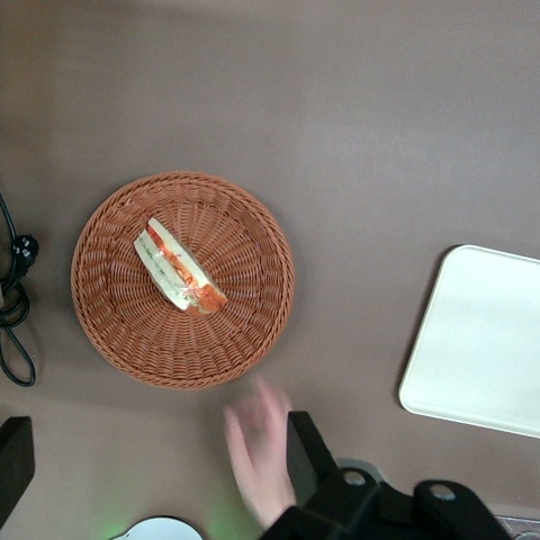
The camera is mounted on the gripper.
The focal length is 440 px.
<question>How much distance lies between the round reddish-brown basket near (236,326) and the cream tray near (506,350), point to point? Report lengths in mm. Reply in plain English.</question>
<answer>Straight-line distance, the round reddish-brown basket near (236,326) to the cream tray near (506,350): 405 millimetres.</answer>
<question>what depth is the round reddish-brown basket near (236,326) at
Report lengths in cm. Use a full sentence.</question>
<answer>From where the picture was taken, the round reddish-brown basket near (236,326) is about 63.0 centimetres away.</answer>
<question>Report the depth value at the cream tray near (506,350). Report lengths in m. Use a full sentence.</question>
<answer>The range from the camera to the cream tray near (506,350) is 0.645 metres.</answer>
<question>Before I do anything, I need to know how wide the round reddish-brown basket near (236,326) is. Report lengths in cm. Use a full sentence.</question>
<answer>The round reddish-brown basket near (236,326) is roughly 29.4 centimetres across.</answer>
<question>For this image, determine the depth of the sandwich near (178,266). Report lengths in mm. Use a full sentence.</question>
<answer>Measured from the camera, the sandwich near (178,266) is 539 millimetres away.</answer>
